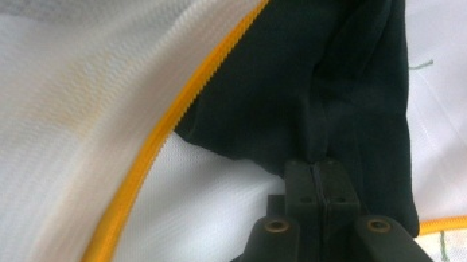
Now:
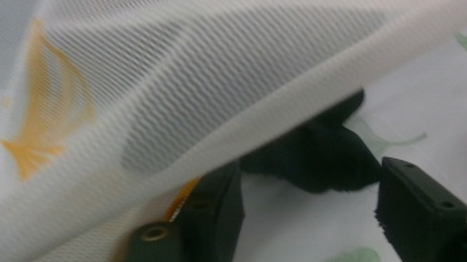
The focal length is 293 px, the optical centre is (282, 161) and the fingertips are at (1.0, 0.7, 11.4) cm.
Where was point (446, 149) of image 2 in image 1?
[449, 81]
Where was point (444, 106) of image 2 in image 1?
[453, 35]
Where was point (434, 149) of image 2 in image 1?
[437, 79]
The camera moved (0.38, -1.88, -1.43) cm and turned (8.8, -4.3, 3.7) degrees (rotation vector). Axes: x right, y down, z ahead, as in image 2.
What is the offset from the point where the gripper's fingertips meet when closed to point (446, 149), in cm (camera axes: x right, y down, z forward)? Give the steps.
Match in image 1: (449, 81)
Lens distortion: small
Without the rotation = (449, 81) rotated by (-8.8, 4.3, -3.7) degrees = (469, 114)
Disparity in y = 114 - 149 = -35 px
Pixels from centre = 114 - 161 = -47 px
Depth = (focal length * move down - pixels from centre * move ahead) / disparity = (293 * (-1.88) - (-47) * (-1.43)) / (-35) = (-550.84 - 67.21) / (-35) = -618.05 / (-35) = 17.7 cm
Right of the camera = (x - centre x) * depth / focal length = (446 - 282) * 17.7 / 293 = 9.9 cm
Down from the camera = (y - centre y) * depth / focal length = (149 - 161) * 17.7 / 293 = -0.7 cm
From the fingertips = (right, down, depth) - fingertips = (9.9, -0.7, 17.7) - (1.0, 0.7, 11.4) = (8.9, -1.4, 6.3) cm
Would the fingertips close on that exact spot? no
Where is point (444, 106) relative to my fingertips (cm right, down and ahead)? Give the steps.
Match in image 1: (453, 35)
Lens distortion: small
Without the rotation = (453, 35) rotated by (-8.8, 4.3, -3.7) degrees = (466, 70)
Disparity in y = 70 - 106 = -36 px
Pixels from centre = 70 - 161 = -91 px
Depth = (focal length * move down - pixels from centre * move ahead) / disparity = (293 * (-1.88) - (-91) * (-1.43)) / (-36) = (-550.84 - 130.13) / (-36) = -680.97 / (-36) = 18.9 cm
Right of the camera = (x - centre x) * depth / focal length = (444 - 282) * 18.9 / 293 = 10.4 cm
Down from the camera = (y - centre y) * depth / focal length = (106 - 161) * 18.9 / 293 = -3.5 cm
From the fingertips = (right, down, depth) - fingertips = (10.4, -3.5, 18.9) - (1.0, 0.7, 11.4) = (9.4, -4.2, 7.5) cm
Would the fingertips close on that exact spot? no
